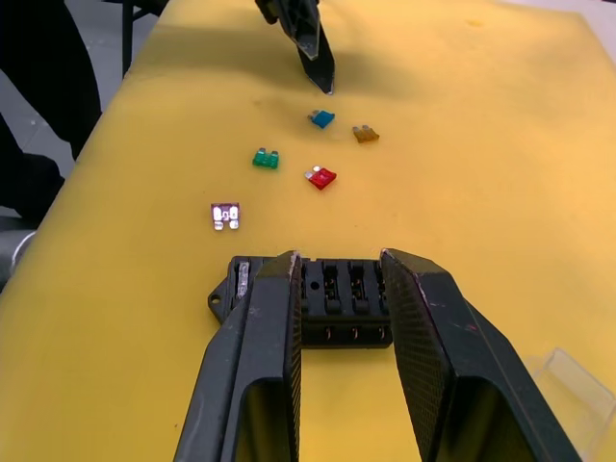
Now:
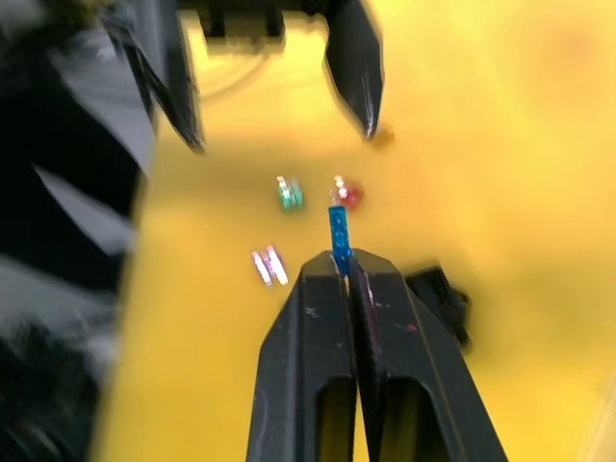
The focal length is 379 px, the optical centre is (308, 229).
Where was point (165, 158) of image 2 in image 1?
[146, 74]
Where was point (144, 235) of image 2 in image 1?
[100, 141]
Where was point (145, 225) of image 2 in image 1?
[104, 132]
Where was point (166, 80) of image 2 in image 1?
moved
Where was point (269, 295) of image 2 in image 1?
[217, 240]
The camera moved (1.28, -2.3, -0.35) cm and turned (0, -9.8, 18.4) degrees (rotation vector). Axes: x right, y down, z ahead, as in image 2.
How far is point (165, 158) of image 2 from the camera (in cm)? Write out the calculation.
Same point in image 1: (146, 74)
Lens distortion: small
Without the rotation = (146, 74) rotated by (0, 9.8, -18.4) degrees = (180, 129)
Shift in y = 129 − 158 = -29 px
Pixels from centre = 129 − 229 = -100 px
Depth = (focal length × move down − pixels from centre × move ahead) / shift = (379 × (-2.3) − (-100) × (-0.35)) / (-29) = (-871.7 − 35) / (-29) = -906.7 / (-29) = 31.3 cm
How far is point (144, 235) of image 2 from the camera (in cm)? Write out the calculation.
Same point in image 1: (100, 141)
Lens distortion: small
Without the rotation = (100, 141) rotated by (0, 9.8, -18.4) degrees = (162, 203)
Shift in y = 203 − 235 = -32 px
Pixels from centre = 203 − 229 = -26 px
Depth = (focal length × move down − pixels from centre × move ahead) / shift = (379 × (-2.3) − (-26) × (-0.35)) / (-32) = (-871.7 − 9.1) / (-32) = -880.8 / (-32) = 27.5 cm
